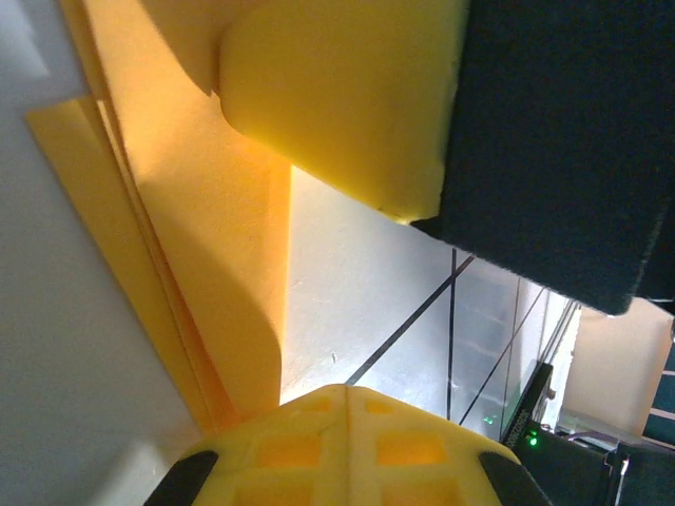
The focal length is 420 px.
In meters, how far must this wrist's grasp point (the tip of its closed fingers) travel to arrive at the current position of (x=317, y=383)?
0.016

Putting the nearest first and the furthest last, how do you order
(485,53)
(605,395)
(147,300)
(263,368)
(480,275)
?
1. (485,53)
2. (147,300)
3. (263,368)
4. (480,275)
5. (605,395)

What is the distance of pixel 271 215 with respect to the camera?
0.267ft

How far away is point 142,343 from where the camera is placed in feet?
0.219

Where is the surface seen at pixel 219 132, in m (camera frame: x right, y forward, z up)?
(-0.019, 0.068, 0.020)

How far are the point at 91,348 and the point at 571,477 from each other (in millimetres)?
366

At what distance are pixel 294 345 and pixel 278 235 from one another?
28mm

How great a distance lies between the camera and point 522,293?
10.88 inches

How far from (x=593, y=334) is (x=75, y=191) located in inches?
27.23

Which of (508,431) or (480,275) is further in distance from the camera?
(508,431)

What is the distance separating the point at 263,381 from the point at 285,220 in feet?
0.115

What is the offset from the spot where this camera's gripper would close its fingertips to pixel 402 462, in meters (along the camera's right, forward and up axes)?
(0.010, -0.022, -0.002)

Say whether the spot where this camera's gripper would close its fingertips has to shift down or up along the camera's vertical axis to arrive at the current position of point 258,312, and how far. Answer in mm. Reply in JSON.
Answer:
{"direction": "up", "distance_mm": 23}

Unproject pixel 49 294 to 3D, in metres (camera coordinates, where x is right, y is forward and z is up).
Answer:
(-0.038, 0.054, -0.005)

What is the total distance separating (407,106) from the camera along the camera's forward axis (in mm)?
47

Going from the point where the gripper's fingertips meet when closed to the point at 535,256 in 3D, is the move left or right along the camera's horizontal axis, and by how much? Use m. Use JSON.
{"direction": "right", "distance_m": 0.024}

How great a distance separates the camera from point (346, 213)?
4.02 inches

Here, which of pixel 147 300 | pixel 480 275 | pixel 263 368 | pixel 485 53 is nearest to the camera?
pixel 485 53

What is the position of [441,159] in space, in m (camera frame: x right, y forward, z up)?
(0.012, 0.049, 0.011)

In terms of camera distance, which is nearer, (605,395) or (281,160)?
(281,160)

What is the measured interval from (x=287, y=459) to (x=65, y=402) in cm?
3.6

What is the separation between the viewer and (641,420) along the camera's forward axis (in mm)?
610

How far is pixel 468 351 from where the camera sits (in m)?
0.208

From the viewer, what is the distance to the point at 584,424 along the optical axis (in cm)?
66.3

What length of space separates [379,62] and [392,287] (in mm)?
89

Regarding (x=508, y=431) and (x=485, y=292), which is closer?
(x=485, y=292)

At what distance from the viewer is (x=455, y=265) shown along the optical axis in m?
0.166
